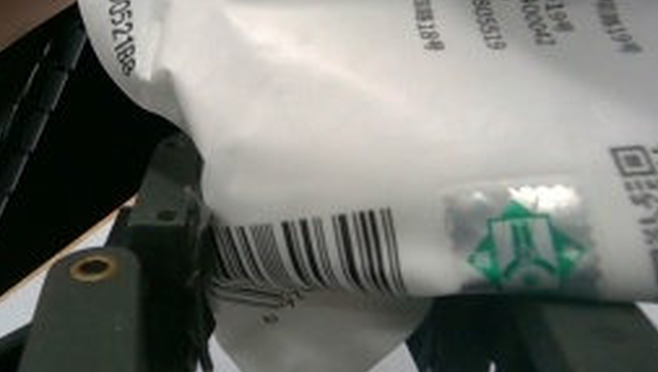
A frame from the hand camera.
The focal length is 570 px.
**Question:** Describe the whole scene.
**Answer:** A white plastic package with printed dark text, a barcode and a shiny sticker fills much of the view. Dark green-grey gripper parts are at the lower left, one with a brass-coloured ring around a hole. The background is partly black, with some pale areas near the bottom.

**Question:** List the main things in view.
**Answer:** White package, barcode, shiny sticker, partial QR code, dark gripper parts

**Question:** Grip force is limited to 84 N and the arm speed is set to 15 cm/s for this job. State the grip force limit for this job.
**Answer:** The grip force limit is 84 N.

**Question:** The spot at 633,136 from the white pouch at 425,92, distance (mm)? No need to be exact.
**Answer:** 23 mm

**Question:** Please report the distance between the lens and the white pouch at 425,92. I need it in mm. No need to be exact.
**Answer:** 70 mm

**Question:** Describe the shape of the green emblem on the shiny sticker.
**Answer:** The green emblem is shaped like a diamond.

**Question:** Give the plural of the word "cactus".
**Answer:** Cacti or cactuses

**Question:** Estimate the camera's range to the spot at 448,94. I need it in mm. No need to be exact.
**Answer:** 70 mm

